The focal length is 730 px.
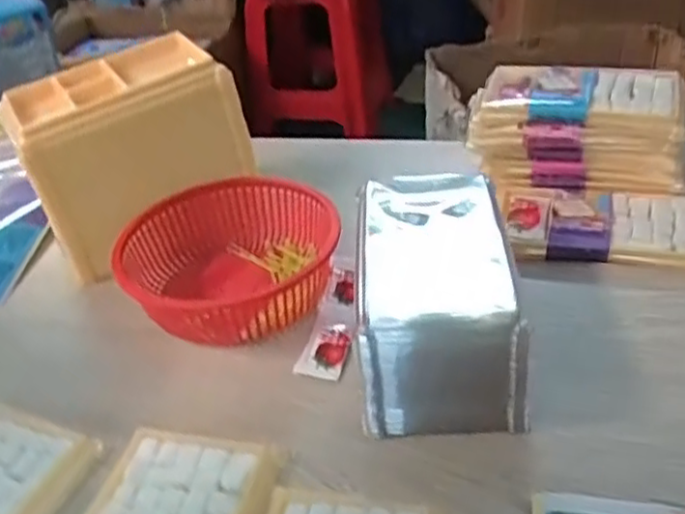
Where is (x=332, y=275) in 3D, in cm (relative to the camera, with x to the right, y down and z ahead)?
(-0.6, 1.2, 47.3)

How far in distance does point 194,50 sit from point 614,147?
298 mm

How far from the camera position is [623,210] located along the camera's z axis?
1.581ft

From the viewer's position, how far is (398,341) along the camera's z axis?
325mm

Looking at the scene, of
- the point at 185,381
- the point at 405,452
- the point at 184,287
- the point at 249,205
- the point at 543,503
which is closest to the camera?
the point at 543,503

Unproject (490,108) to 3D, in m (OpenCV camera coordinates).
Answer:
(0.104, -0.105, 0.518)

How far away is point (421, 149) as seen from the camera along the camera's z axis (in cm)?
64.6

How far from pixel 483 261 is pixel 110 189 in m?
0.250

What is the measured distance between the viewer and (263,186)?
512mm

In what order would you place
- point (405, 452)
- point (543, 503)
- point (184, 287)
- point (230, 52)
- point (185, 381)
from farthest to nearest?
1. point (230, 52)
2. point (184, 287)
3. point (185, 381)
4. point (405, 452)
5. point (543, 503)

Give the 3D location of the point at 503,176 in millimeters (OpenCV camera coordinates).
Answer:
(122, -61, 553)

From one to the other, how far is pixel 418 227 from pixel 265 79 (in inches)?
83.11

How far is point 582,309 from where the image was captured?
0.430m

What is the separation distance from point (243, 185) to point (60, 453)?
0.223m

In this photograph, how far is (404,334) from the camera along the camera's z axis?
0.322 meters

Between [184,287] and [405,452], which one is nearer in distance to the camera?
[405,452]

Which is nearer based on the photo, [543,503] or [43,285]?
[543,503]

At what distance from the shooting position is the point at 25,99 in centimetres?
50.0

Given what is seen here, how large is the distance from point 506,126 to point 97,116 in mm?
277

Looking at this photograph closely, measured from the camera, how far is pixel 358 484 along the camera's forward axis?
13.39 inches

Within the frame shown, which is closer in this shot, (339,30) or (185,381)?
(185,381)

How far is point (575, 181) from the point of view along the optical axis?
1.733 feet

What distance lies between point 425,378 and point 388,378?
17 millimetres
